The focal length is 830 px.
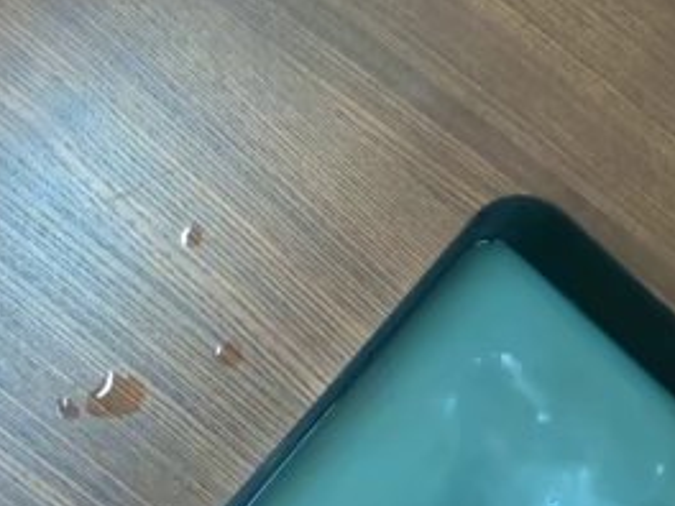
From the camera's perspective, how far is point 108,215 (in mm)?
324

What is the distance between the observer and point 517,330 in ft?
1.097

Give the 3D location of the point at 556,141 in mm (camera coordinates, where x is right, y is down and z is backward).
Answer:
(97, -49, -361)

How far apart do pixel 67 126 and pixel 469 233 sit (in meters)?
0.165

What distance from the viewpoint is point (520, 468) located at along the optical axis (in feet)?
1.058

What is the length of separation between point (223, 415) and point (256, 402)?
0.042ft

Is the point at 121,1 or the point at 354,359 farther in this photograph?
the point at 121,1

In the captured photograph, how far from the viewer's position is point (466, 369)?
0.328 metres

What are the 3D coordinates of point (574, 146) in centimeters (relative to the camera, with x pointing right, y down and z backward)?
(10.6, -4.7, -36.2)

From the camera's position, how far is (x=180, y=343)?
12.49 inches

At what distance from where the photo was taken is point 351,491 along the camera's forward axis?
12.26 inches

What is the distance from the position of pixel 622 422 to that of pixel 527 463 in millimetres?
44

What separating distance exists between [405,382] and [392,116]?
0.112 metres

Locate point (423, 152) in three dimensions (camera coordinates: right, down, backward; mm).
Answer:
(37, -43, -350)

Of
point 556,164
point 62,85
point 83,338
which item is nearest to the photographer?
point 83,338

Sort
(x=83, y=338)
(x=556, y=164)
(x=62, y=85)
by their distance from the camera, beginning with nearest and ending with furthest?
1. (x=83, y=338)
2. (x=62, y=85)
3. (x=556, y=164)

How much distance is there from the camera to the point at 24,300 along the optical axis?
0.313m

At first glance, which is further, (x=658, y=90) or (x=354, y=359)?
(x=658, y=90)

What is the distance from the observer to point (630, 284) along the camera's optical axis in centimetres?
33.2

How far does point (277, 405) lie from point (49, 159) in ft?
0.420

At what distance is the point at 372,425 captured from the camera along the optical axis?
0.318m

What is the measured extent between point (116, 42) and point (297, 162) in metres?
0.088
